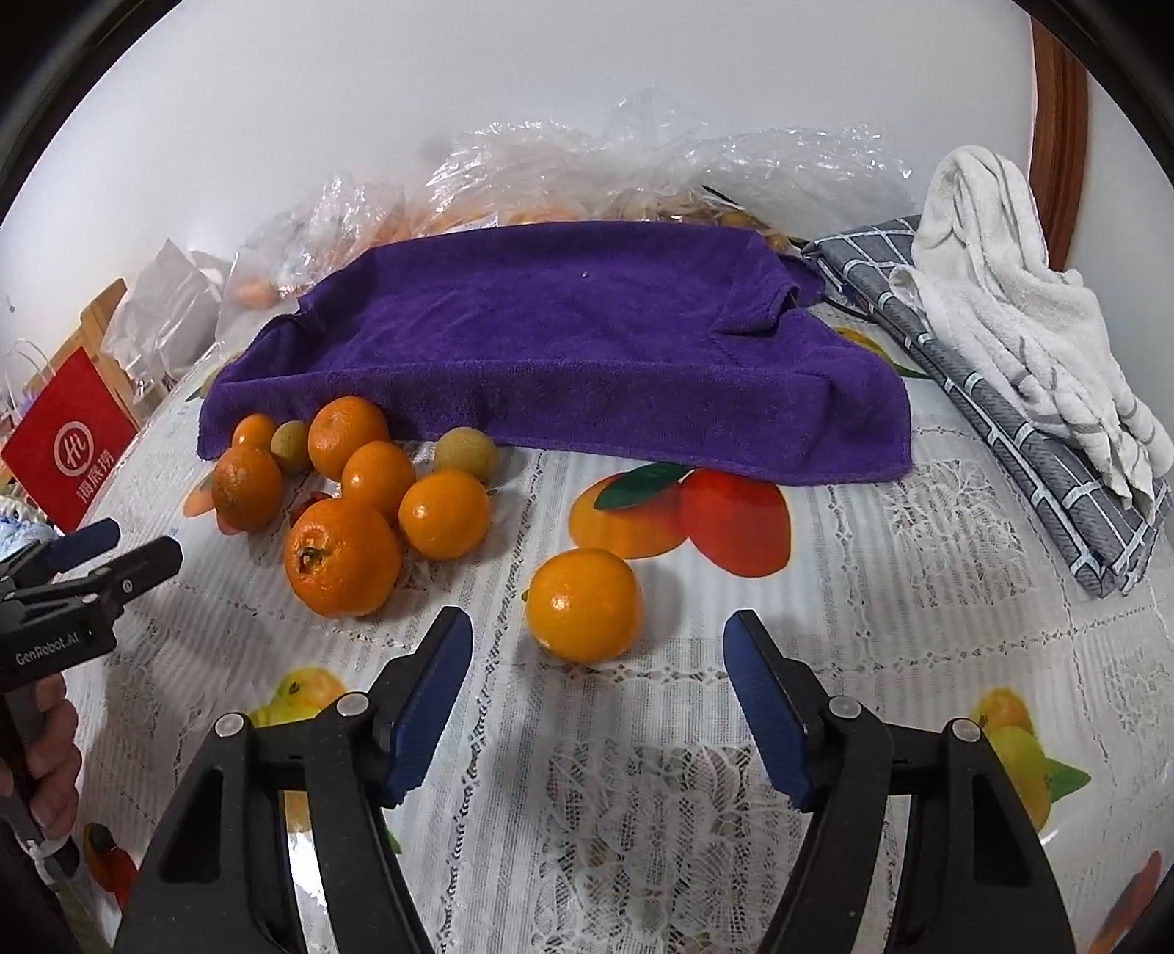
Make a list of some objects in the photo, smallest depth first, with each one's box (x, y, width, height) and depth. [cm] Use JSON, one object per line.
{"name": "orange fruit", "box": [524, 548, 118, 115], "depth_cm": 12.0}
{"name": "orange fruit", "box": [284, 498, 117, 119], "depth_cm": 12.4}
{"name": "orange fruit", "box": [398, 470, 92, 90], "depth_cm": 14.5}
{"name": "orange fruit", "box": [340, 441, 76, 86], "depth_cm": 15.6}
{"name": "orange fruit", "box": [211, 445, 73, 88], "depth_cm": 15.9}
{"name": "orange fruit", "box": [681, 469, 110, 109], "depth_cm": 16.2}
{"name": "orange fruit", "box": [569, 475, 117, 84], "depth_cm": 16.4}
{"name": "brown round fruit", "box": [434, 427, 63, 57], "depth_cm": 17.0}
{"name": "orange fruit", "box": [308, 396, 82, 85], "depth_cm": 17.2}
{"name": "brown round fruit", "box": [270, 420, 41, 56], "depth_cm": 18.3}
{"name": "orange fruit", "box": [232, 413, 45, 37], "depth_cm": 18.4}
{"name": "purple towel", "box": [198, 222, 713, 263], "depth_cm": 23.2}
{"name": "clear plastic bag", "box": [411, 90, 503, 156], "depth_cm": 30.7}
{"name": "clear plastic bag", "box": [216, 173, 193, 176], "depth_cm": 33.1}

